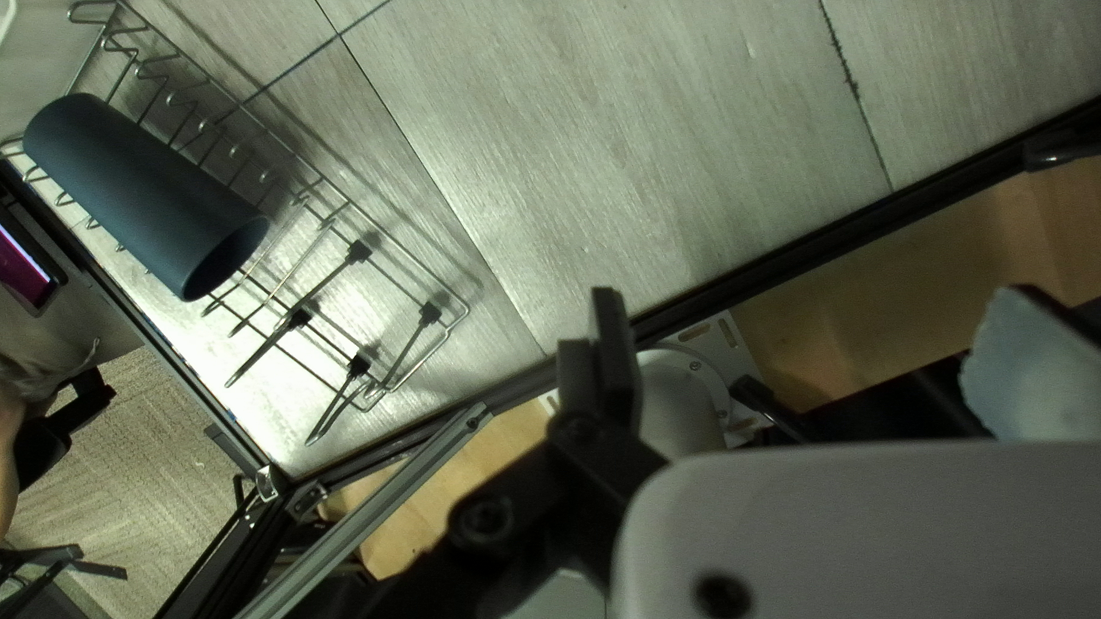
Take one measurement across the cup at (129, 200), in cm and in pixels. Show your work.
Physical size ≈ 7.2 cm
Opposite edges: (104, 228), (175, 151)
Apparent size = sqrt((175 - 104)^2 + (228 - 151)^2) = 105 px
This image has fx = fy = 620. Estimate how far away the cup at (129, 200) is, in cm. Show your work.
Depth = focal length * physical size / apparent size = 620 * 7.2 / 105 = 42.5 cm
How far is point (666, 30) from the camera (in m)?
0.438
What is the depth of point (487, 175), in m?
0.492
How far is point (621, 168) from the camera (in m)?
0.481
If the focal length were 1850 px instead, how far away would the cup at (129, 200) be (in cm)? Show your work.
Depth = focal length * physical size / apparent size = 1850 * 7.2 / 105 = 126.9 cm
